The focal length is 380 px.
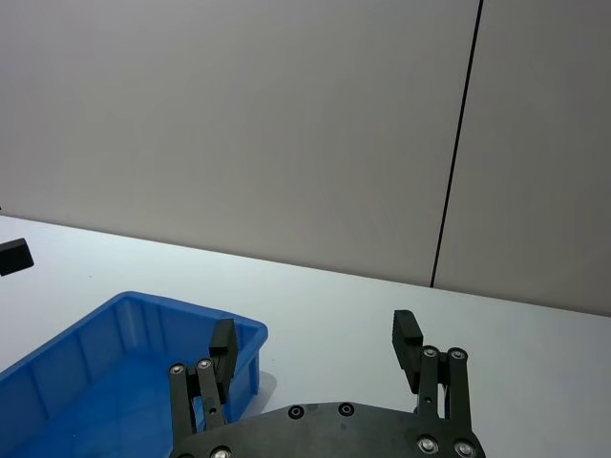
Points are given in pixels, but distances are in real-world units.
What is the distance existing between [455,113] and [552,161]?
0.433ft

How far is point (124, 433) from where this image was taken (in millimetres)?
330

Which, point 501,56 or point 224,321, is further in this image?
point 501,56

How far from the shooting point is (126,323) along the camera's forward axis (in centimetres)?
41.3

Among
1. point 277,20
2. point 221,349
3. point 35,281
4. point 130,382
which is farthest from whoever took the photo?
point 35,281

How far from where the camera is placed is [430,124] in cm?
48.8

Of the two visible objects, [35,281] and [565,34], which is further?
[35,281]

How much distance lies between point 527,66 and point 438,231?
0.23 m

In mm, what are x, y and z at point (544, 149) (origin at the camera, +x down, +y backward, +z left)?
(-99, -458, -296)

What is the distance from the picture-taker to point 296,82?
20.43 inches

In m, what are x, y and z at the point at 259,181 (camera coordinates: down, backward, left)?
(-0.075, -0.594, 0.069)

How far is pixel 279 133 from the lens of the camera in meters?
0.55

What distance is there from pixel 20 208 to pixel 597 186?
100.1 centimetres

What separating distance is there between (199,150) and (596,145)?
54.0cm

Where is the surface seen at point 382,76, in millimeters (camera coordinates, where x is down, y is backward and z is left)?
(-197, -484, -102)

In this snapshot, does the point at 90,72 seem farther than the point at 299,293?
Yes

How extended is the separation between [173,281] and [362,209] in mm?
307

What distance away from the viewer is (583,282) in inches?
20.03

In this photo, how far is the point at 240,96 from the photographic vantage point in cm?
55.1

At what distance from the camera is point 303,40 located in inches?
19.52

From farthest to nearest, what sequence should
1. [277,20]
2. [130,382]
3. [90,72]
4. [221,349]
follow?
[90,72], [277,20], [130,382], [221,349]

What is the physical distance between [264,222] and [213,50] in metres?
0.27

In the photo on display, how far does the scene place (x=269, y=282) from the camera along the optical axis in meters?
0.57
